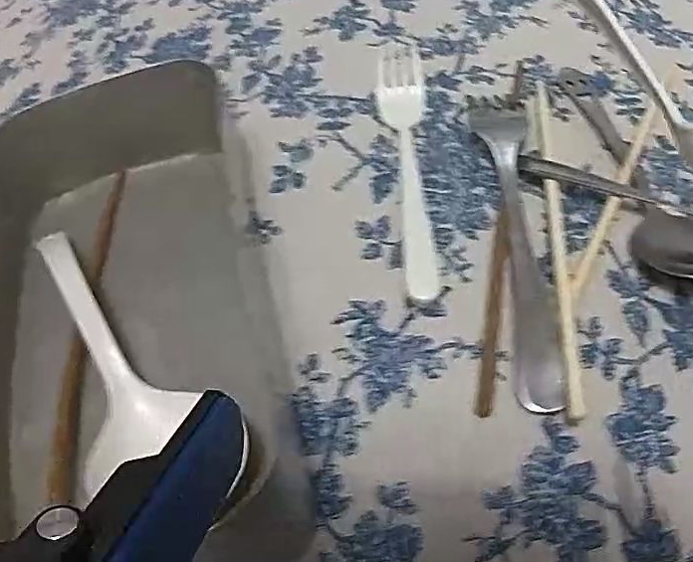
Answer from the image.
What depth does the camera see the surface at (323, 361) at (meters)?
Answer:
0.219 meters
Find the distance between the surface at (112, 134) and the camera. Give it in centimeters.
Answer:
28.0 centimeters
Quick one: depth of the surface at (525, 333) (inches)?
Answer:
8.3 inches
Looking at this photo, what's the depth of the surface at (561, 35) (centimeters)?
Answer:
33.0 centimeters
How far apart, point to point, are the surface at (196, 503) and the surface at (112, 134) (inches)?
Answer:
9.0 inches
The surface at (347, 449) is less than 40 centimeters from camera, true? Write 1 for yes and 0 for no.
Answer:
1
